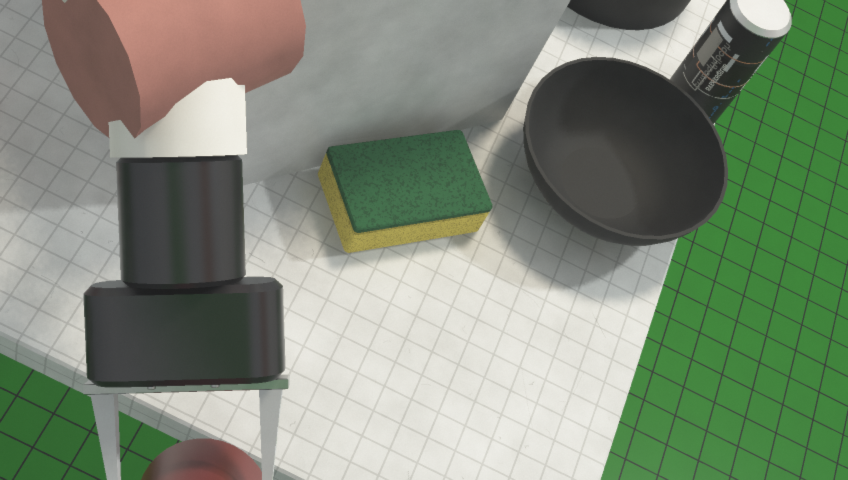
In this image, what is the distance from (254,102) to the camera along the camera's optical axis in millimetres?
890

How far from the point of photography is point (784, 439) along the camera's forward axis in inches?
80.26

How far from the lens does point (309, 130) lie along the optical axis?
0.958m

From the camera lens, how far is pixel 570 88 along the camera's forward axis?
1078 mm

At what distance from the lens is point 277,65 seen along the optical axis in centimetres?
72.7

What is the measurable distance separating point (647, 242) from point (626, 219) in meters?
0.067

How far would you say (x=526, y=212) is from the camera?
1.046 meters

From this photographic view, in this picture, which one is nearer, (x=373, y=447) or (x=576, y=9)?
(x=373, y=447)

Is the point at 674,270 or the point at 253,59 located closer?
the point at 253,59

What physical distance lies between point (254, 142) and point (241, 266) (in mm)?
227

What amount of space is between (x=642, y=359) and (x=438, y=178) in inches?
43.99

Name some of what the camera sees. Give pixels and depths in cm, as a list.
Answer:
- sponge [403,190]: 97.9 cm
- bowl [623,152]: 109.9 cm

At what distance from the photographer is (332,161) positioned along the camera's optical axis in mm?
974

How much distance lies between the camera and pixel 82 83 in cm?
71.9

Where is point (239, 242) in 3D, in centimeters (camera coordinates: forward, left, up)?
(72.4, 10.0, -0.1)

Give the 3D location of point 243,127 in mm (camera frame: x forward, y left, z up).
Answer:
(722, 97, 61)

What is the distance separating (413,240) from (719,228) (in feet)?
4.314

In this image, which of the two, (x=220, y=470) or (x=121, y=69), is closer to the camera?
(x=121, y=69)
